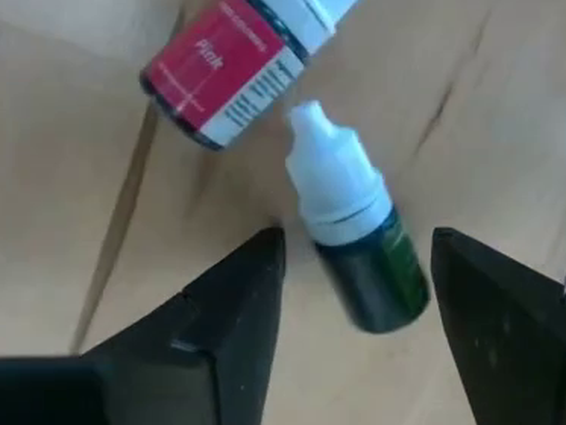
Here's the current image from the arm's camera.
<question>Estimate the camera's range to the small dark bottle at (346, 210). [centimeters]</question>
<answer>Approx. 9.3 cm.</answer>
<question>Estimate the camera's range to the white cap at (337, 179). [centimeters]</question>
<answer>Approx. 9.2 cm.</answer>
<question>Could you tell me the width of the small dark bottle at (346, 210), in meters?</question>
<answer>Approx. 0.017 m.</answer>
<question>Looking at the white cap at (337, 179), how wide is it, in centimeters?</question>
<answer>Approx. 1.5 cm.</answer>
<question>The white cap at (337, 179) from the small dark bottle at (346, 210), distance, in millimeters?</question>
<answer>Approx. 6 mm.</answer>
